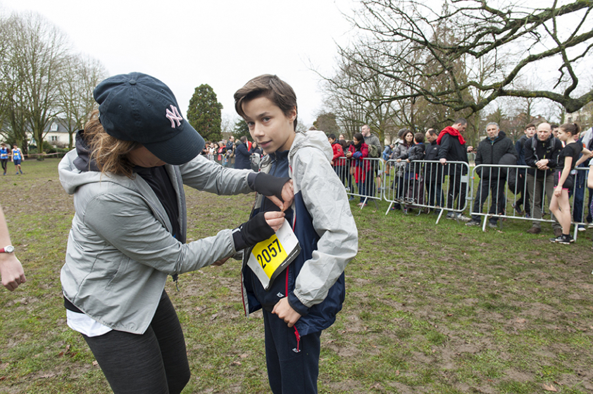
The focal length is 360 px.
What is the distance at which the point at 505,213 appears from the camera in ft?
25.4

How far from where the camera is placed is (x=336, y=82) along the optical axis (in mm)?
12188

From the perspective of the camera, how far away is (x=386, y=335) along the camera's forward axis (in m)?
3.39

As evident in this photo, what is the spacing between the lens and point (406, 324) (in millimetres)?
3590

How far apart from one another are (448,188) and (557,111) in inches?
1302

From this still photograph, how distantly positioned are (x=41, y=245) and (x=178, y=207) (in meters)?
5.96

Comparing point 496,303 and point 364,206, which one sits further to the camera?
point 364,206

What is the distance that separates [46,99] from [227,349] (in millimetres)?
42832

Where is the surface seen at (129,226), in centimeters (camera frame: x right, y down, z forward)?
(-68, 12, 146)

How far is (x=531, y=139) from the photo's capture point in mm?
7133

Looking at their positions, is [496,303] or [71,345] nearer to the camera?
[71,345]

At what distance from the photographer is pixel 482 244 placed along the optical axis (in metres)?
6.41

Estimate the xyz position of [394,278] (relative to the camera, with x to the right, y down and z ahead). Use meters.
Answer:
(1.30, 1.08, 4.78)

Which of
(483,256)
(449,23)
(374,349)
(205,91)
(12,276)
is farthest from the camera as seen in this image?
(205,91)

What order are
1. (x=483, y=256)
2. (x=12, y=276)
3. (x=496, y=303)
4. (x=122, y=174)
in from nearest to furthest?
(x=122, y=174)
(x=12, y=276)
(x=496, y=303)
(x=483, y=256)

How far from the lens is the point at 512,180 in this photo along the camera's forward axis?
26.4 ft

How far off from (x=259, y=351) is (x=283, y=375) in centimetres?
161

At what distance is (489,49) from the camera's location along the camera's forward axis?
998 cm

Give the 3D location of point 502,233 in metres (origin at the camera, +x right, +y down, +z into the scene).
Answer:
(4.10, 0.72, 7.16)

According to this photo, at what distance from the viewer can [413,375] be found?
9.24 ft

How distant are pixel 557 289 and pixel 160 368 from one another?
4.74 metres

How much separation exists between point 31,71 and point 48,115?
6294mm

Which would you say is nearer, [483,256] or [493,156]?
[483,256]
